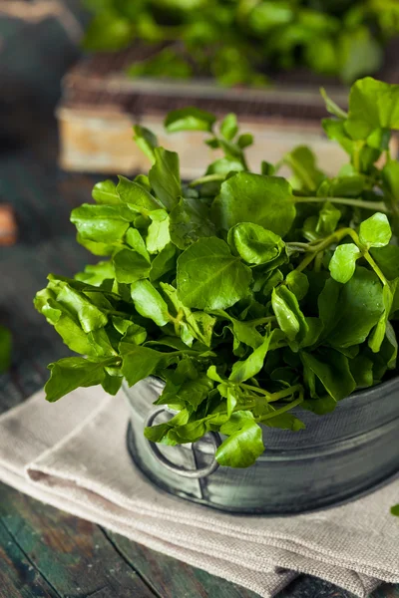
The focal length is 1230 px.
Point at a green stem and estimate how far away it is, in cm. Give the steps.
Location: (345, 202)
Edge pixels: (294, 198), (390, 210)
Apparent span = sqrt((390 - 294)**2 + (210 - 198)**2) = 97 px
Real span ~ 4.3 cm
Depth = focal length * real span / apparent span = 1230 * 4.3 / 97 = 54.5 cm
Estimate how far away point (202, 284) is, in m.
0.48
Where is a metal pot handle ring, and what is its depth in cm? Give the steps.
Location: (177, 467)
Edge pixels: (144, 424), (213, 471)
Apparent span = sqrt((213 - 144)**2 + (471 - 424)**2) = 83 px
Real span ~ 3.6 cm
Depth = focal length * real span / apparent span = 1230 * 3.6 / 83 = 53.3 cm
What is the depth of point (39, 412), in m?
0.63
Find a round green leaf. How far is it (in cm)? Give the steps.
Location: (255, 202)
Edge pixels: (215, 199), (294, 205)
Apparent span = sqrt((294 - 215)**2 + (205 - 199)**2) = 79 px
Real span ~ 3.3 cm
Depth = focal length * real span / apparent span = 1230 * 3.3 / 79 = 51.4 cm
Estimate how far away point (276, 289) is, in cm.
47.9
